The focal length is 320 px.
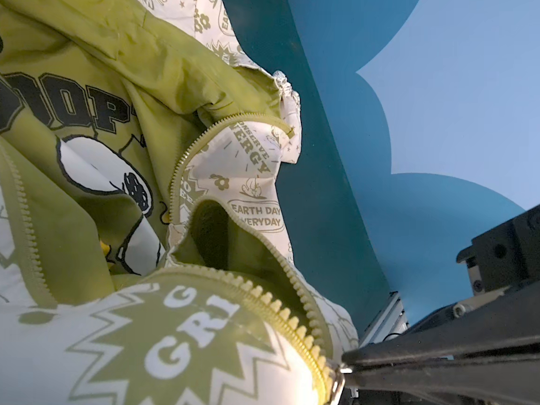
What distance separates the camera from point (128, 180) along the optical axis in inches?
12.05

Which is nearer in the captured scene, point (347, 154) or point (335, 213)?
point (335, 213)

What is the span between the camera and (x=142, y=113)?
321 millimetres

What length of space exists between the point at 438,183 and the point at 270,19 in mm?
423

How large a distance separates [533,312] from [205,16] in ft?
1.544

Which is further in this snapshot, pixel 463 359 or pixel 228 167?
pixel 228 167

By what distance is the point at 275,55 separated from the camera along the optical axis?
23.91 inches

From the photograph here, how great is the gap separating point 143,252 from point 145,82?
0.509 feet

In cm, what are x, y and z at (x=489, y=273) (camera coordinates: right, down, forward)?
(11.2, 3.4, 14.9)

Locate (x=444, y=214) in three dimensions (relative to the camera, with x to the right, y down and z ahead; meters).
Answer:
(0.354, 0.025, 0.615)

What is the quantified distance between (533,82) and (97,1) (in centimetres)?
60.4

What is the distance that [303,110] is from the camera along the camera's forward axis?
2.069 ft

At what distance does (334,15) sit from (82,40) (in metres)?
0.528

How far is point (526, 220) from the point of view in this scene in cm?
13.3

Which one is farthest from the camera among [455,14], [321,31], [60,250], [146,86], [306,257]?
[321,31]

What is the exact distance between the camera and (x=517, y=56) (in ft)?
1.720

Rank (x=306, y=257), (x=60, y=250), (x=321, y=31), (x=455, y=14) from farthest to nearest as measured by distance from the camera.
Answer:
(x=321, y=31) → (x=455, y=14) → (x=306, y=257) → (x=60, y=250)

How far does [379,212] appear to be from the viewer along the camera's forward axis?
688 mm

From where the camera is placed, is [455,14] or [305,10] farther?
[305,10]

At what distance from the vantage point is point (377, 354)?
0.101m

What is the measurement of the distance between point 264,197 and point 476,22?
47.6 centimetres

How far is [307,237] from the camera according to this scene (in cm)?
50.7

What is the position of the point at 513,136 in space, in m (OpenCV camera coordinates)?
(0.421, -0.104, 0.536)
